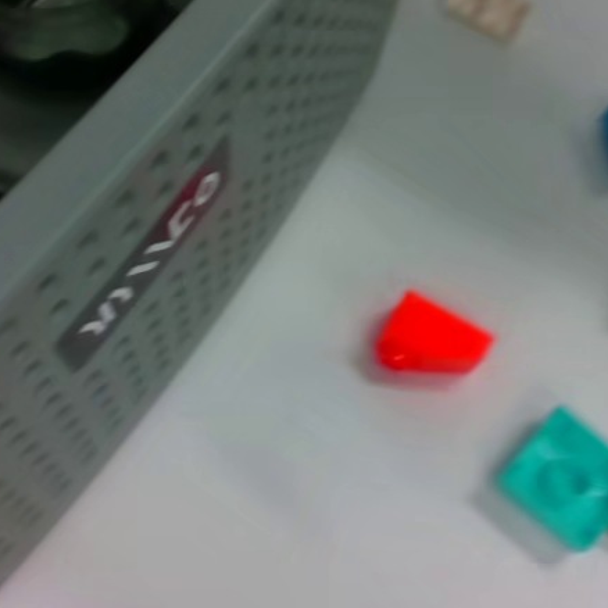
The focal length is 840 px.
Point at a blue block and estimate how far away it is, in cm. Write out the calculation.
Pixel: (568, 476)
Edge pixels: (538, 520), (604, 442)
Span in pixels = sqrt((604 - 538)**2 + (520 - 442)**2) = 102 px
Real span ~ 3.3 cm
Distance from the camera = focal length * real span / span in pixels = 840 * 3.3 / 102 = 27.2 cm
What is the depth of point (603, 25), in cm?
34.6
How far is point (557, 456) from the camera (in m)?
0.26
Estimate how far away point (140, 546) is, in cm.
25.2
